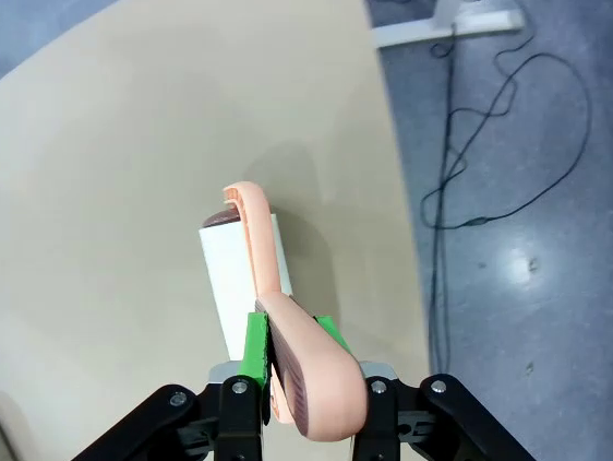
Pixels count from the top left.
- 3D dist the point at (516, 432) to the point at (410, 145): 104.7 cm
- the roller at pixel (225, 282) depth: 19.6 cm
- d_depth(the point at (19, 22), the point at (410, 145)): 20.3 cm
